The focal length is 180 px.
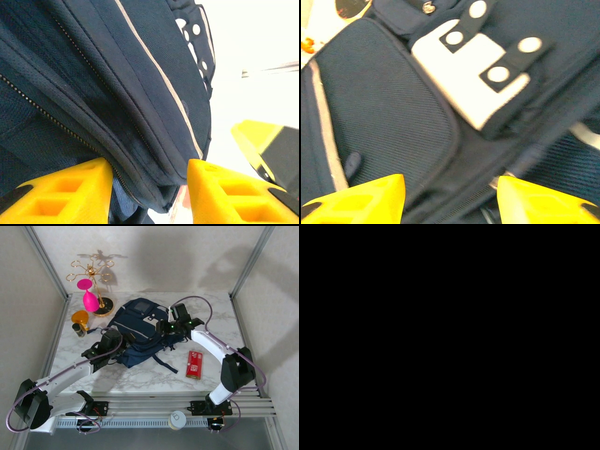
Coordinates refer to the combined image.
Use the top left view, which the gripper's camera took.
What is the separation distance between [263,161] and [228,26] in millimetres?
561

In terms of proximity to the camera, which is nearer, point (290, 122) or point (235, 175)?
point (235, 175)

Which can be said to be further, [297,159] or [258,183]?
[297,159]

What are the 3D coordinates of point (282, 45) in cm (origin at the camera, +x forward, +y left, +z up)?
(61.3, -45.3, 22.3)

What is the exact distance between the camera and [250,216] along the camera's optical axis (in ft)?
0.198

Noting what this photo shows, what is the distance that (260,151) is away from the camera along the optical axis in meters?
0.170

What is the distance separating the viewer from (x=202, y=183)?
0.231 feet

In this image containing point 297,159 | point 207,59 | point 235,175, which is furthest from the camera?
point 207,59

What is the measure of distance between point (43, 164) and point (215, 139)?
54.1 cm

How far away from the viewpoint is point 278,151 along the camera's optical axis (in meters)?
0.166

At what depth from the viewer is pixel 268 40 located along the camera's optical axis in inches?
23.99

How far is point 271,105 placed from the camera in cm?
70.5

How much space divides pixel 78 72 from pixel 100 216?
6.0cm

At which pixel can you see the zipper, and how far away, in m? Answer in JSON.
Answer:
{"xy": [70, 133], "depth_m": 0.078}

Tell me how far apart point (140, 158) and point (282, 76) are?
837mm

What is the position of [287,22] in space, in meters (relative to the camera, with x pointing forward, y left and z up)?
(0.527, -0.402, 0.258)

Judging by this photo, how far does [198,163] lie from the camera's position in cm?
8.3

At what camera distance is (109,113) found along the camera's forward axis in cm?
8.7
